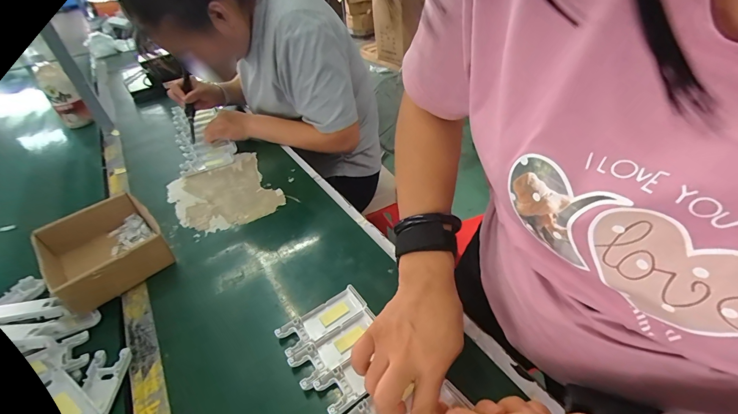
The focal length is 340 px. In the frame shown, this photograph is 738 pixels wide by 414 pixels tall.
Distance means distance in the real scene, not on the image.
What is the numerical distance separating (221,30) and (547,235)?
2.303ft

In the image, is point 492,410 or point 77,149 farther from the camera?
point 77,149

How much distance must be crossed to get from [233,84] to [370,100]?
0.38 m

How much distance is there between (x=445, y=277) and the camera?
31.7 cm

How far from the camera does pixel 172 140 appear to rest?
843 mm

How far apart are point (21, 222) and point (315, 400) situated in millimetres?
1326

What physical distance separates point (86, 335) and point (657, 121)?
0.57 meters

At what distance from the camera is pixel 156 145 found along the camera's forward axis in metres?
0.85

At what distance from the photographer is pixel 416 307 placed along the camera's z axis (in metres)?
0.31

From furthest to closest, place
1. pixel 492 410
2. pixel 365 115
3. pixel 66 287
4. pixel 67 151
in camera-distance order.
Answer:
pixel 67 151, pixel 365 115, pixel 66 287, pixel 492 410

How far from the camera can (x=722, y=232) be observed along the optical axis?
142mm

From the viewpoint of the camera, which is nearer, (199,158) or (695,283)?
(695,283)

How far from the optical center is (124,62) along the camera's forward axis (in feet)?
5.57

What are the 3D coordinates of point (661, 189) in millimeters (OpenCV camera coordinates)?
(131, -8, 152)

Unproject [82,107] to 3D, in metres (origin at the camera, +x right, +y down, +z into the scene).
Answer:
(-0.834, -0.291, 0.987)

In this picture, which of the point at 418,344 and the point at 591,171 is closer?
the point at 591,171

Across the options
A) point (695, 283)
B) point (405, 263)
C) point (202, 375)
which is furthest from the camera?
point (202, 375)

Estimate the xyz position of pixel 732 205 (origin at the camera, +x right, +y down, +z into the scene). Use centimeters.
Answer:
(14.6, 0.0, 13.6)

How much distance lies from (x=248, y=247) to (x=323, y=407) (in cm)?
26.7

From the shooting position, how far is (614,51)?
0.17m

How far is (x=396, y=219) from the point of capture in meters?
1.08

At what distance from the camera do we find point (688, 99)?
0.15m

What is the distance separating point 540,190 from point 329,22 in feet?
2.00
